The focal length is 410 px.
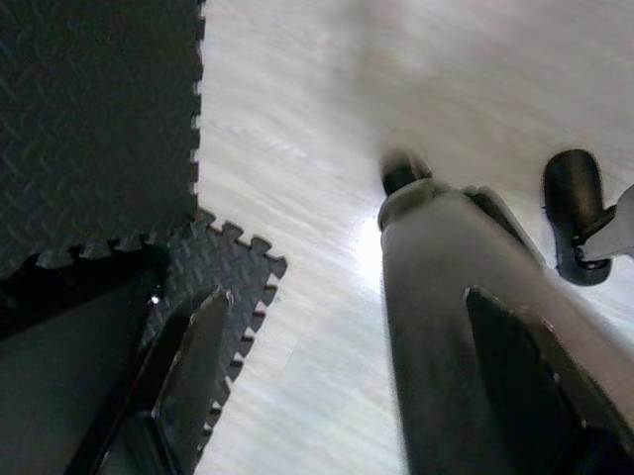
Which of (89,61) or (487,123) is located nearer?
(89,61)

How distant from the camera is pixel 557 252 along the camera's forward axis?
560mm

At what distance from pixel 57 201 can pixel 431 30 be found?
1.577ft

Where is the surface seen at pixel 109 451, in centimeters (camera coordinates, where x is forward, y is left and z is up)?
(6.3, 3.3, -3.4)

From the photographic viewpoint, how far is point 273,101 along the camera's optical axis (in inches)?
22.04

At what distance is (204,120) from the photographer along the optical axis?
578 mm

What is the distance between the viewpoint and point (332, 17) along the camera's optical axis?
0.523m

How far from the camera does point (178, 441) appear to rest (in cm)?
7.5

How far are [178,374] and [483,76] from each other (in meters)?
0.548

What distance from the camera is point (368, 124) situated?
1.810 feet

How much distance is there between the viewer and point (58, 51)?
1.231ft

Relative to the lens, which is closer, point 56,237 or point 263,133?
point 56,237

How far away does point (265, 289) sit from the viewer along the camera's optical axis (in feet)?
2.176

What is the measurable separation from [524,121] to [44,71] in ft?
1.775

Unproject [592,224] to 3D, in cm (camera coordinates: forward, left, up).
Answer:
(50.6, -34.7, 1.7)

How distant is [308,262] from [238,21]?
0.356 metres

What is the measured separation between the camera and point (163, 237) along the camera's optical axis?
24.54 inches

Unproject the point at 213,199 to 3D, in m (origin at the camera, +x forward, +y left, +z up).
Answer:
(0.612, 0.162, 0.058)

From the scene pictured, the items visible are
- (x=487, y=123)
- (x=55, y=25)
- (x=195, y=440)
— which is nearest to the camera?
(x=195, y=440)

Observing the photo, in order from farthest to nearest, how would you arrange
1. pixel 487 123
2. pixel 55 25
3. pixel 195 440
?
pixel 487 123
pixel 55 25
pixel 195 440

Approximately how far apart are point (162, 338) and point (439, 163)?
20.55 inches

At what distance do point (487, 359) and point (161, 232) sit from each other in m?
0.583

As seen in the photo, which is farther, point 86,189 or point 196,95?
point 196,95
